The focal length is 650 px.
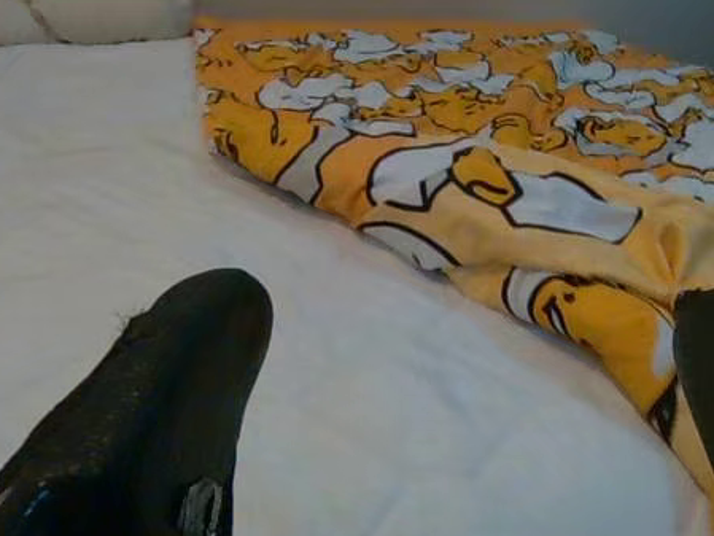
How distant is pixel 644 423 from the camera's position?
0.389m

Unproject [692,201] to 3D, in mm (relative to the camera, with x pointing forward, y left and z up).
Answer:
(541, -296, 59)

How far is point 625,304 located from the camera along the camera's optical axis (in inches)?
16.39

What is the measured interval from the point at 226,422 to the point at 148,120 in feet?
2.677

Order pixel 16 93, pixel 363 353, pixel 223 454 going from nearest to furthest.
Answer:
pixel 223 454 < pixel 363 353 < pixel 16 93

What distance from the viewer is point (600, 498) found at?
0.358 m

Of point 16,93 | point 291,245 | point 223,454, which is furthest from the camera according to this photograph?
point 16,93

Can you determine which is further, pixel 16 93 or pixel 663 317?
pixel 16 93

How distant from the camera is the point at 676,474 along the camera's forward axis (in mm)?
364

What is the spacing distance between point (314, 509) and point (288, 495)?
0.054 ft

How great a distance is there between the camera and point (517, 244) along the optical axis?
469 mm

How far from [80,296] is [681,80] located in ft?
3.110

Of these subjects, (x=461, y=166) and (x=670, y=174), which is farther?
(x=670, y=174)

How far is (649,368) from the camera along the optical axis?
0.384 meters

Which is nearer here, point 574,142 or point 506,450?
point 506,450

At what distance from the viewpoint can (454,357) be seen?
0.446 meters

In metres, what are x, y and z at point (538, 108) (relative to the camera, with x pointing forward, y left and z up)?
(0.856, -0.248, 0.216)

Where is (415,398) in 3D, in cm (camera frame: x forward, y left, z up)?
(41.4, -3.9, -8.4)

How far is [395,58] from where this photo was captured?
107.9 cm

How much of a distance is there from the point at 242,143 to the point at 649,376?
447 mm

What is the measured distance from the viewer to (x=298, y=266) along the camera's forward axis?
545mm

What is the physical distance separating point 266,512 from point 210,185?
0.402 meters

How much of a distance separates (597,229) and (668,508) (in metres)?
0.216
